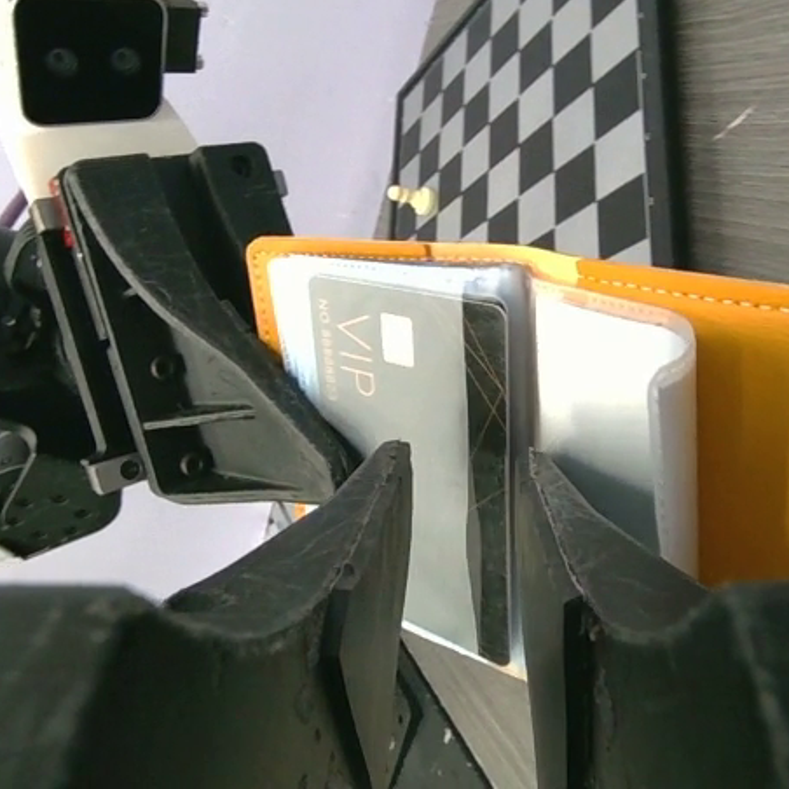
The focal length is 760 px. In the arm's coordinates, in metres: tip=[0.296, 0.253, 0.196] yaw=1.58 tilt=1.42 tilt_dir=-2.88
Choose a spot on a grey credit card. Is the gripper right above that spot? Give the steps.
Grey credit card: at (409, 343)
Going straight down, the gripper lands at: (481, 461)
Offset right in the image ≈ -0.005 m
Offset up in the image ≈ 0.025 m
Image right, in the arm's axes = (cos(yaw), sin(yaw)) = (cos(1.58), sin(1.58)) = (-0.009, 1.000)
Image up, in the arm's axes = (-sin(yaw), cos(yaw)) = (-1.000, -0.009)
Move = offset right × image right + offset up × image up = -0.005 × (-0.009, 1.000) + 0.025 × (-1.000, -0.009) = (-0.025, -0.005) m
Goal = tip + move = (0.296, 0.253) + (-0.025, -0.005) = (0.271, 0.248) m
Length of the move = √((-0.025)² + (-0.005)²) = 0.025 m
Lined up (within 0.02 m)? 0.025 ≥ 0.02, so no
